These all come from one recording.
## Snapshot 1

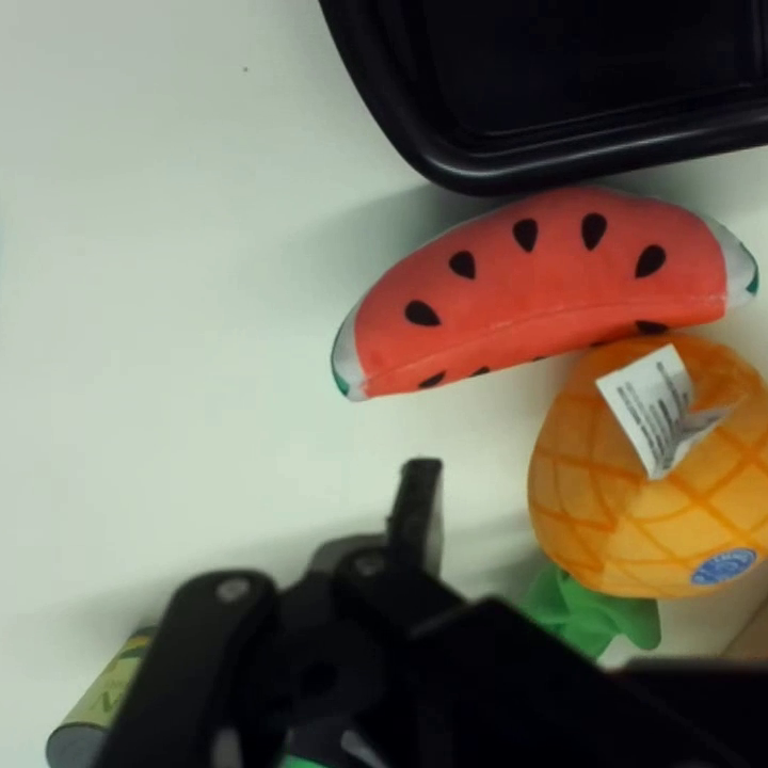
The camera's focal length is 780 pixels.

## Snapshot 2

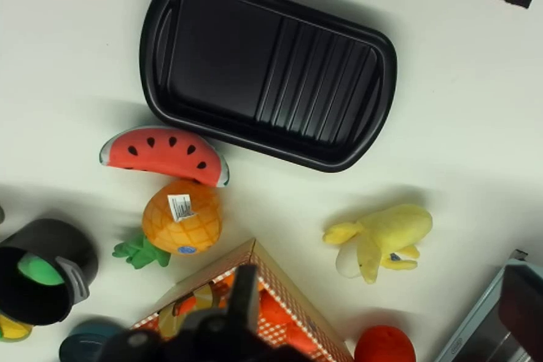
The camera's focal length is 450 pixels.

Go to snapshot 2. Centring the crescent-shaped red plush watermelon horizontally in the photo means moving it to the right.
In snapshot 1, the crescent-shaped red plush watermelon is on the right.
